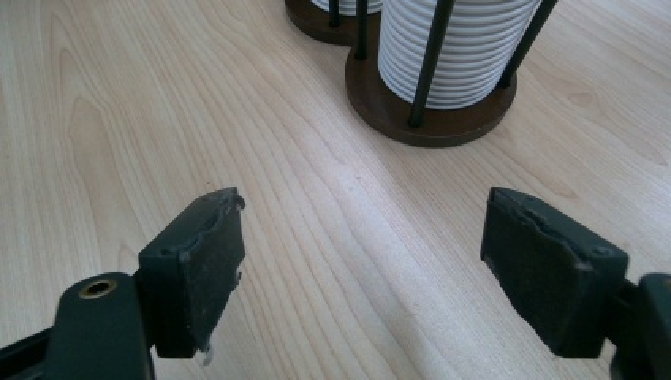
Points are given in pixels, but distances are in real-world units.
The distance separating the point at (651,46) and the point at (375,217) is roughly 0.23 meters.
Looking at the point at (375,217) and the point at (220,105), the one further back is the point at (220,105).
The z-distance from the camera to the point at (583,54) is 0.24 meters.
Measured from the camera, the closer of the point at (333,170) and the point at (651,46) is the point at (333,170).
